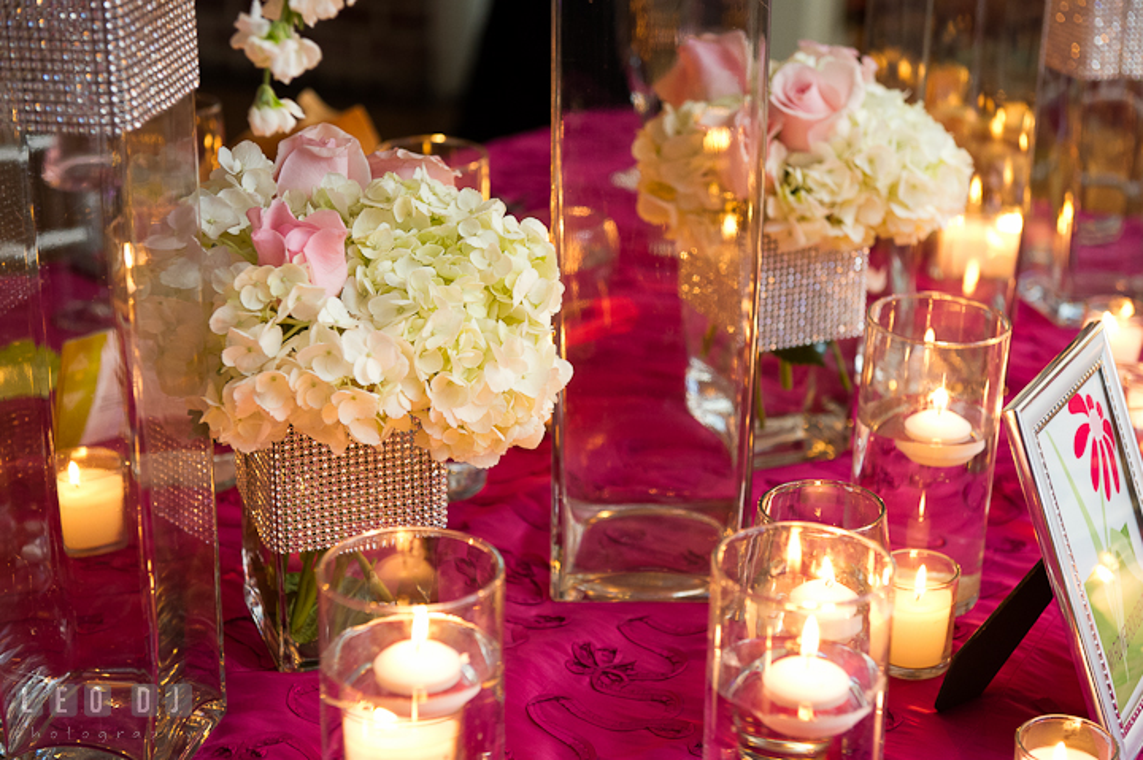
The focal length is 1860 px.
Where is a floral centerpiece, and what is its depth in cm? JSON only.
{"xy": [362, 349], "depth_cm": 99.1}
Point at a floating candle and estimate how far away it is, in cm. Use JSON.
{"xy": [808, 692], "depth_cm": 90.5}
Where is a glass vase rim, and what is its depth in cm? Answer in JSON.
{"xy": [396, 606], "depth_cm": 88.6}
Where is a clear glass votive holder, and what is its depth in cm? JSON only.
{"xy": [932, 422], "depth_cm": 116.8}
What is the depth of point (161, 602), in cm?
100.8
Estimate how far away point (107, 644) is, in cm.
100.2
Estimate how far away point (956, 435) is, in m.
1.16
